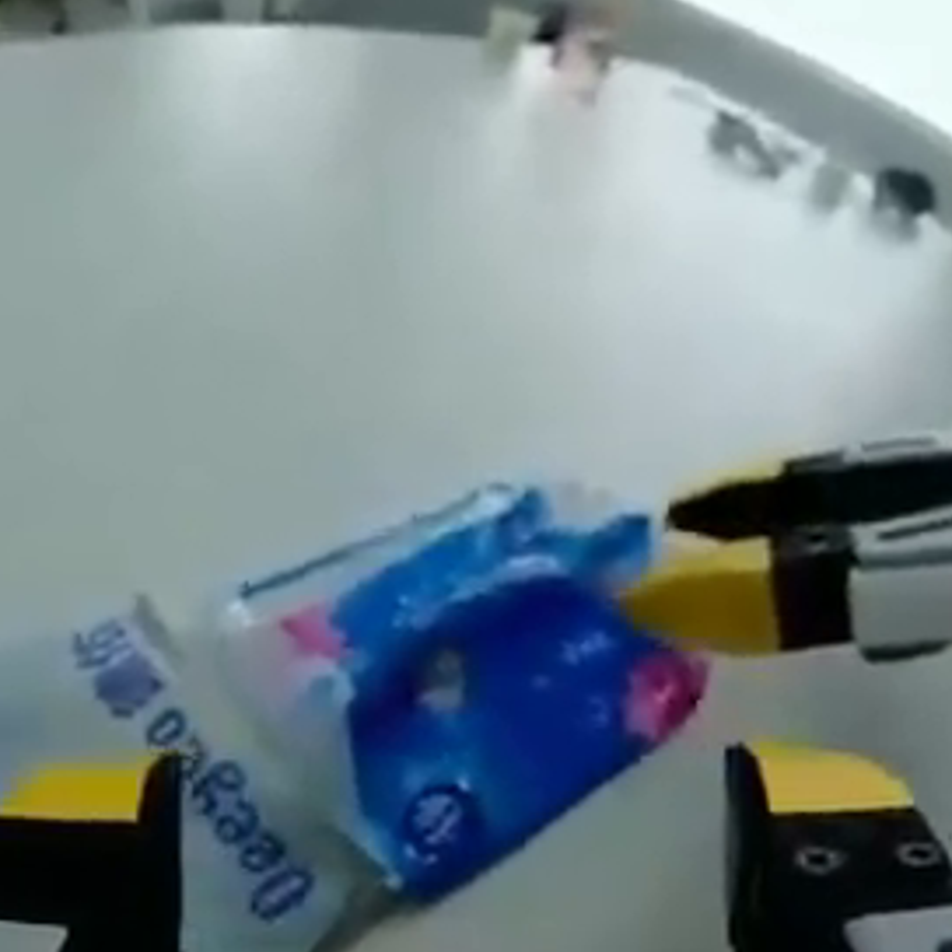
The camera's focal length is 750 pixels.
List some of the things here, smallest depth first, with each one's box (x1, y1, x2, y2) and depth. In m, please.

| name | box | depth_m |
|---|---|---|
| small pink object | [550, 24, 609, 102] | 0.926 |
| small black object | [710, 108, 788, 178] | 1.000 |
| small black object | [875, 168, 938, 220] | 1.042 |

